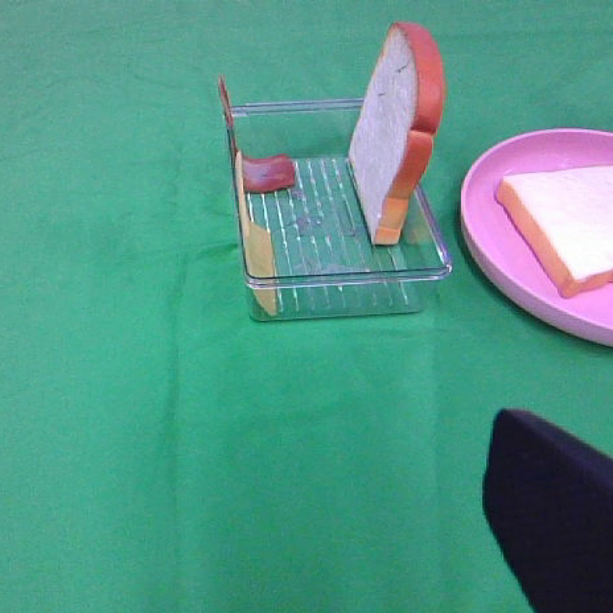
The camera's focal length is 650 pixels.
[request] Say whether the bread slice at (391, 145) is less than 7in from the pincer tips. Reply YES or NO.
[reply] NO.
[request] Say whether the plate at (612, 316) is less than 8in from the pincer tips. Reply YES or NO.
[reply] NO.
